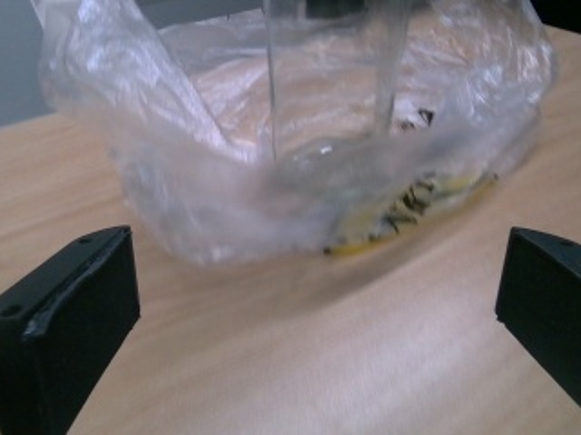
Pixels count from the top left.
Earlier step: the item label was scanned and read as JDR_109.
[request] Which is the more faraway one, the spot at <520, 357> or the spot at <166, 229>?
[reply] The spot at <166, 229>.
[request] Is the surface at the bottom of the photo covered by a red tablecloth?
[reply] No, the surface is bare and has a light wood-grain look.
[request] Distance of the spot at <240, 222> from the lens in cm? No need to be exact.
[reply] Roughly 22 centimeters.
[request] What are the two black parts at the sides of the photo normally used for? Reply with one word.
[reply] Gripping
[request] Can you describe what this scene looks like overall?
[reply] A crumpled, see-through plastic bag with some yellow and black printing rests on a light wood-grain surface, with a clear, straight-sided object standing in or behind it. Two black gripper fingers show at the left and right edges. The picture is a little blurry, and the area behind the surface is grey.
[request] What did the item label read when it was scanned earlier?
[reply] The item label read JDR_109.
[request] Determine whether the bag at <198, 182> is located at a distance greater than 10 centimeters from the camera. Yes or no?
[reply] Yes.
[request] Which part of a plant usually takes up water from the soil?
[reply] The roots
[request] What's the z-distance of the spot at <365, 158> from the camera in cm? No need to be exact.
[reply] Roughly 23 centimeters.
